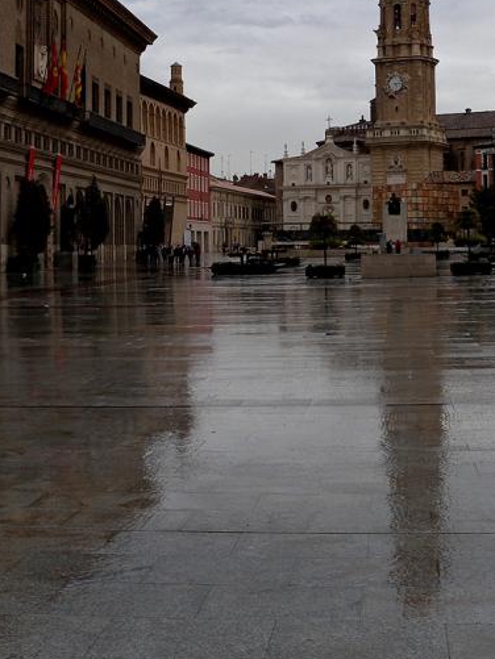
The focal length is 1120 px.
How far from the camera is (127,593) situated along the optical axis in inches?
222

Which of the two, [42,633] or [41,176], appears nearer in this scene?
[42,633]

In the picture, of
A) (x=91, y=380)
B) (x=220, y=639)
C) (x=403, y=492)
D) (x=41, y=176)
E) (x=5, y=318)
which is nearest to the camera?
(x=220, y=639)

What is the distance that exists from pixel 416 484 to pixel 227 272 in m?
50.5

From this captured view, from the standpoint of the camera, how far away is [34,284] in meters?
47.8

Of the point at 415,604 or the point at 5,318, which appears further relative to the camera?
the point at 5,318

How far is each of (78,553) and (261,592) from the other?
1.41 m

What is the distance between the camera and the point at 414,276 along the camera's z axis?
160 ft

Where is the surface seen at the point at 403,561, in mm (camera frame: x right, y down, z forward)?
(775, 1147, 5855)

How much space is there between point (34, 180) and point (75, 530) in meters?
58.6

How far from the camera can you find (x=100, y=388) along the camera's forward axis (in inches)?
537

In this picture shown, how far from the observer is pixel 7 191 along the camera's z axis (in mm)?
59460

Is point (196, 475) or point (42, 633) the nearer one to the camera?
point (42, 633)

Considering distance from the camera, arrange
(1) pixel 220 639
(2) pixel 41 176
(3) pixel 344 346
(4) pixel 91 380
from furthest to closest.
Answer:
1. (2) pixel 41 176
2. (3) pixel 344 346
3. (4) pixel 91 380
4. (1) pixel 220 639

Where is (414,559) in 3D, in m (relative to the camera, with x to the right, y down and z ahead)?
(0.83, 1.14, 5.87)

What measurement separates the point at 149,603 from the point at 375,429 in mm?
4853

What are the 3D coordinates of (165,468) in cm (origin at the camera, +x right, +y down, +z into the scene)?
(-63, 105, 870)

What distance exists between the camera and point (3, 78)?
56848 mm

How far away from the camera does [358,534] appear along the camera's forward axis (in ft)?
21.1

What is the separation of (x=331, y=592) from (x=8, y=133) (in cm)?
5708

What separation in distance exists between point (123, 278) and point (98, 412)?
150 feet

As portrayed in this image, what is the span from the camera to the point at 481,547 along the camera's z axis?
600 centimetres

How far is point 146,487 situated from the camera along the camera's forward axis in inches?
318
